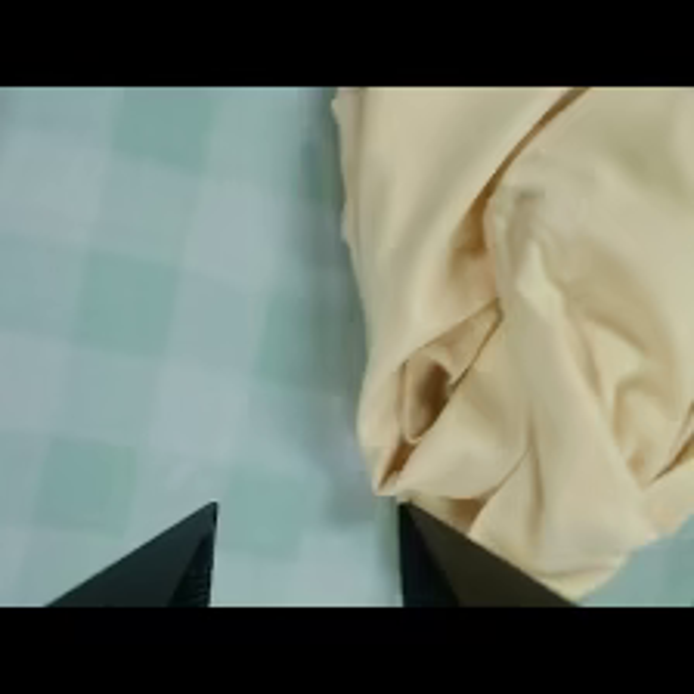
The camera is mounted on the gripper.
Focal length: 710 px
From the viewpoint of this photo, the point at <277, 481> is 338 millimeters away.
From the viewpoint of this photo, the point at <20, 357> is 305 millimeters away.
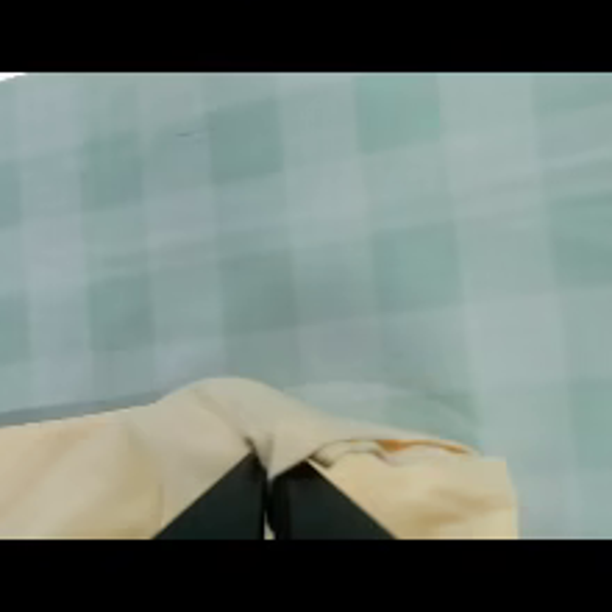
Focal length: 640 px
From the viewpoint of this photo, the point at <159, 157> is 345 millimeters away.
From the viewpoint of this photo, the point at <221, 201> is 334 millimeters away.
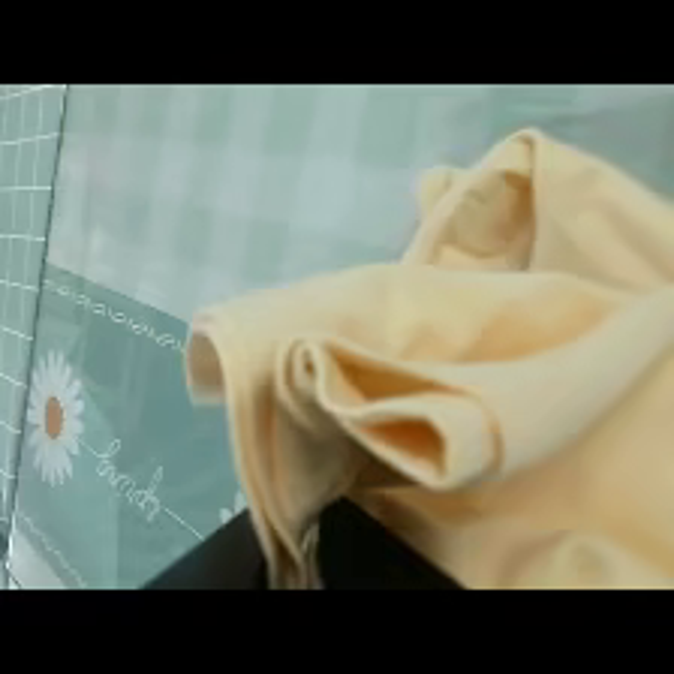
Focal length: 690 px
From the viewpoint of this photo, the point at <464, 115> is 307 millimeters away.
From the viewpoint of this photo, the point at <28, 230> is 691 millimeters away.
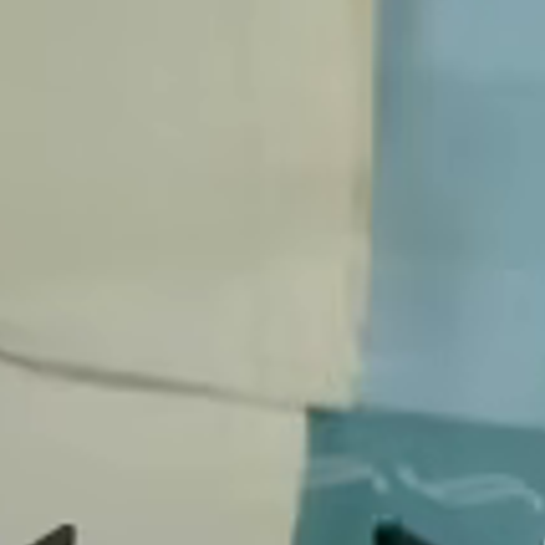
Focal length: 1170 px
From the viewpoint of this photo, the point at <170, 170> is 256 millimeters away.
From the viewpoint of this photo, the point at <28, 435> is 298 millimeters away.
